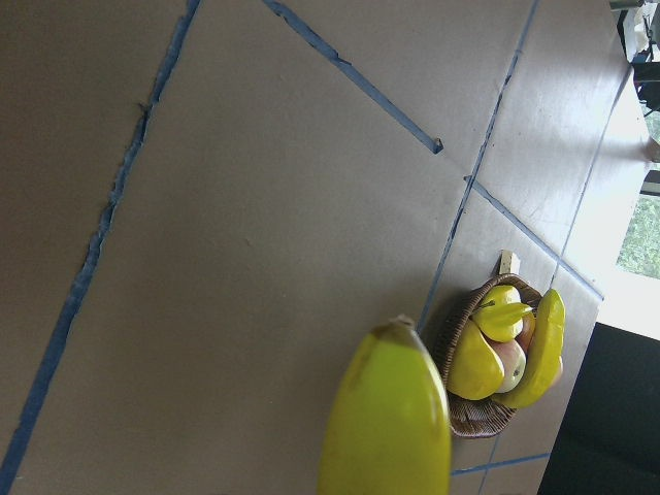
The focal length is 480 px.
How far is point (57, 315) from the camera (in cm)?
28.1
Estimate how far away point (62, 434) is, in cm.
29.9
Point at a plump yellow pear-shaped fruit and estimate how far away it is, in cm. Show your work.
Pixel: (475, 376)
Edges: (454, 355), (503, 370)
Size in pixels = √((503 − 454)² + (370 − 355)²) = 51 px
Physical size ≈ 6.3 cm
Depth = focal length × physical size / size in pixels = 480 × 6.3 / 51 = 59.3 cm
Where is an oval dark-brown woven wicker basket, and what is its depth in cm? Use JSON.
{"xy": [482, 418], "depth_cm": 67.7}
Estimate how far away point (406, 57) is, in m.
0.451
